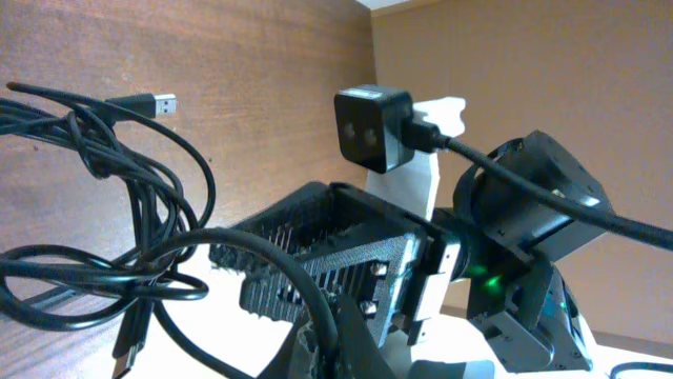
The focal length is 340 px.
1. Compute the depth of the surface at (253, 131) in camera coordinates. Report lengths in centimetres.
I'd say 47.7 cm.
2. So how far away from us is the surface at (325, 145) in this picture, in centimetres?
65.8 cm or so.
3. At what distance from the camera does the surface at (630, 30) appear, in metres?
Depth: 0.680 m.
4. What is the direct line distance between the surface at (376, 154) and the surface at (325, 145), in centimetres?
Roughly 48.0 cm in a straight line.
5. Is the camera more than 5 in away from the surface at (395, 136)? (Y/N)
Y
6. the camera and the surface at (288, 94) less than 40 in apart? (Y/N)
Y
